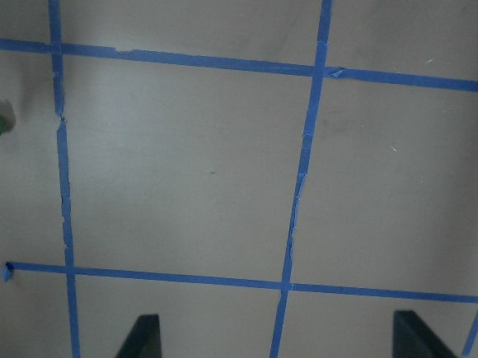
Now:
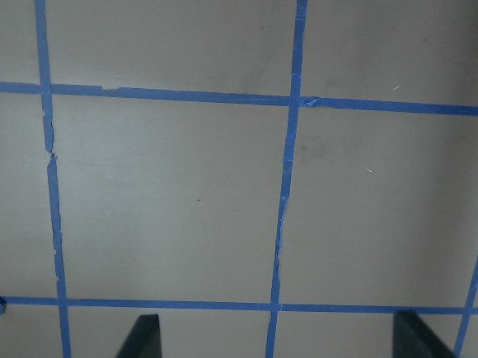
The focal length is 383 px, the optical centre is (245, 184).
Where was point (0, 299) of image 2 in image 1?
[7, 264]
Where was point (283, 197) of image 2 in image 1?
[300, 174]
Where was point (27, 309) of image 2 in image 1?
[35, 276]
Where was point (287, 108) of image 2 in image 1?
[310, 78]
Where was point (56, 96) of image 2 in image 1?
[67, 57]
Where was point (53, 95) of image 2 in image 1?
[64, 56]
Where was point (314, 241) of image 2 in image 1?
[330, 221]
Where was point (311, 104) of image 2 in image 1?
[336, 76]
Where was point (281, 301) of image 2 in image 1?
[292, 280]
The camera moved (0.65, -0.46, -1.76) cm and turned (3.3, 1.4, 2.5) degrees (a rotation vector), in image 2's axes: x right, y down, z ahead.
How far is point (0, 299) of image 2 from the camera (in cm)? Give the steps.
Match in image 1: (7, 264)
Lens distortion: small
Corrected for the turn = (7, 264) rotated by (-3.3, -1.4, -2.5) degrees = (-5, 300)
Shift in x = -5 - 0 = -5 px, too small to triangulate
Estimated depth: about 42.9 cm
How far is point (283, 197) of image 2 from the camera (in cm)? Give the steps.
Match in image 1: (300, 174)
Lens distortion: small
Corrected for the turn = (300, 174) rotated by (-3.3, -1.4, -2.5) degrees = (290, 194)
Shift in x = 290 - 283 = 7 px, too small to triangulate
Estimated depth: about 41.0 cm
